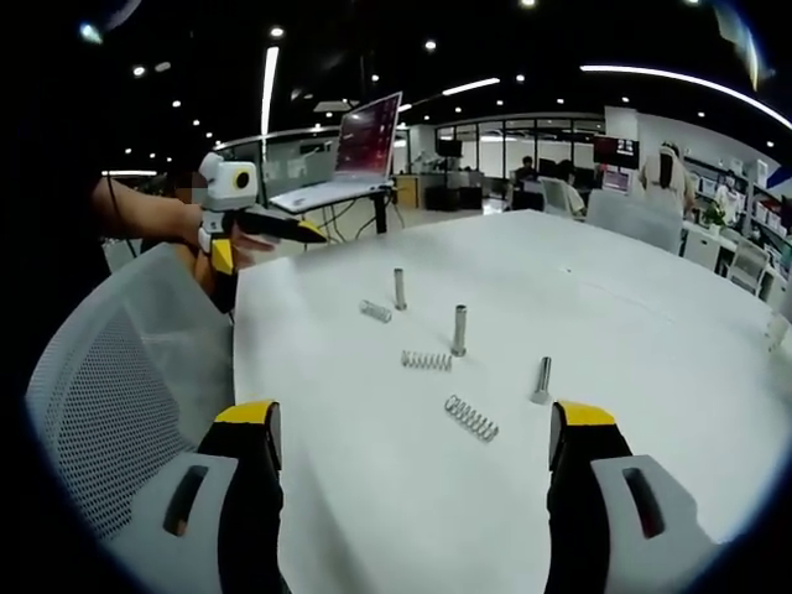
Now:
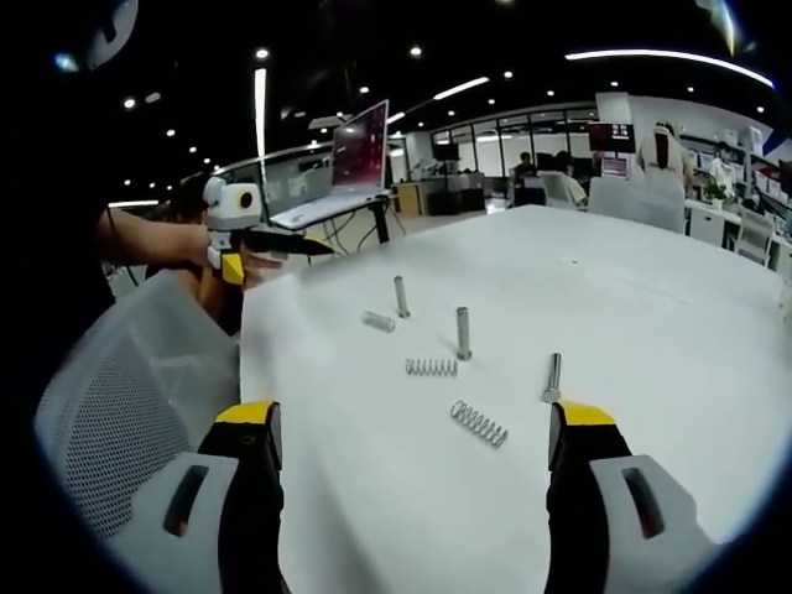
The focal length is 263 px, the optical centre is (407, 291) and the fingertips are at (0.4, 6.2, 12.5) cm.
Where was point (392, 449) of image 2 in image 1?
[386, 439]
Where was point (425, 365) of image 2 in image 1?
[420, 358]
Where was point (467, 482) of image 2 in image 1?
[458, 474]
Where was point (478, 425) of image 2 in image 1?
[470, 419]
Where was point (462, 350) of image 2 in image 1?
[457, 347]
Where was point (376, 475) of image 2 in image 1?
[368, 465]
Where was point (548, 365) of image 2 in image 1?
[538, 368]
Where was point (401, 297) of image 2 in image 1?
[399, 289]
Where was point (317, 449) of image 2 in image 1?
[306, 436]
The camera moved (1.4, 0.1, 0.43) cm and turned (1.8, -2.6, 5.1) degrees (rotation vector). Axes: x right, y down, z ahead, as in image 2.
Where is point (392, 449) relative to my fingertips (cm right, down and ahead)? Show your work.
Same point in image 1: (386, 439)
Lens distortion: noticeable, but triangulation still works here
Without the rotation = (386, 439) rotated by (-1.8, 2.6, -5.1) degrees = (412, 451)
Disparity in x = 412 - 392 = 20 px
Pixels from centre = 412 - 407 = 5 px
Depth = (focal length * move right - pixels from centre * move ahead) / disparity = (263 * 1.4 - 5 * 0.43) / 20 = (368.2 - 2.15) / 20 = 366.05 / 20 = 18.3 cm
Right of the camera ~ -1.2 cm
Down from the camera ~ 12.7 cm
Offset = (right, down, depth) - fingertips = (-1.2, 12.7, 18.3) - (0.4, 6.2, 12.5) = (-1.6, 6.5, 5.8) cm
Would the fingertips close on that exact spot? no
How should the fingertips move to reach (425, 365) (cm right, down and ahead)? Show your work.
Same point in image 1: (420, 358)
Lens distortion: small
Without the rotation = (420, 358) rotated by (-1.8, 2.6, -5.1) degrees = (439, 365)
Disparity in x = 439 - 425 = 14 px
Pixels from centre = 439 - 407 = 32 px
Depth = (focal length * move right - pixels from centre * move ahead) / disparity = (263 * 1.4 - 32 * 0.43) / 14 = (368.2 - 13.76) / 14 = 354.44 / 14 = 25.3 cm
Right of the camera ~ 1.7 cm
Down from the camera ~ 7.3 cm
Offset = (right, down, depth) - fingertips = (1.7, 7.3, 25.3) - (0.4, 6.2, 12.5) = (1.3, 1.1, 12.8) cm
Would the fingertips close on that exact spot? no
